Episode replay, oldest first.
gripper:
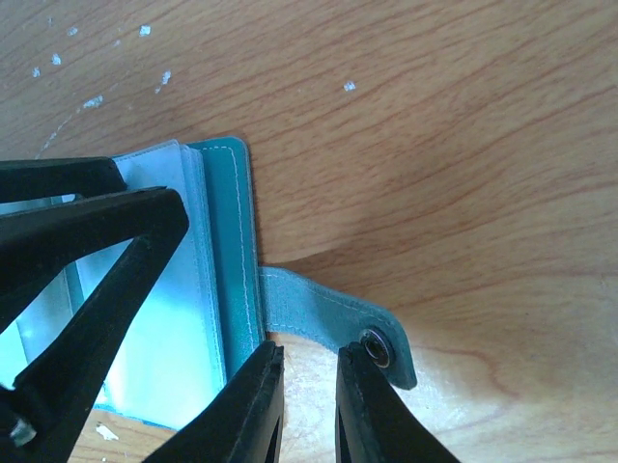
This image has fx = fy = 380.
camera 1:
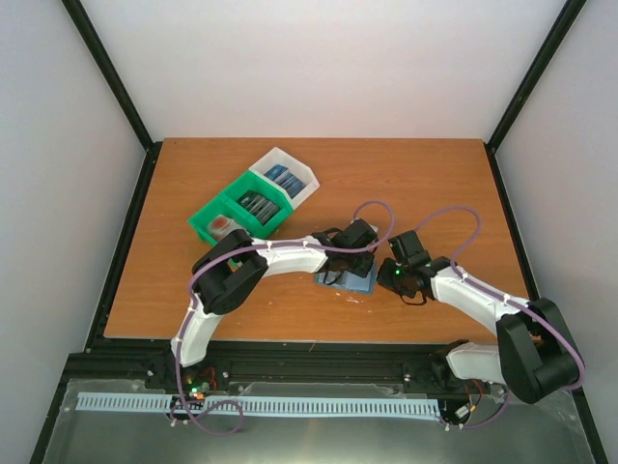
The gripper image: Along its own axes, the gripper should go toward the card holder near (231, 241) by 26 mm left and 14 mm up.
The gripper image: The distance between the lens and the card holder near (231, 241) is 119 mm.
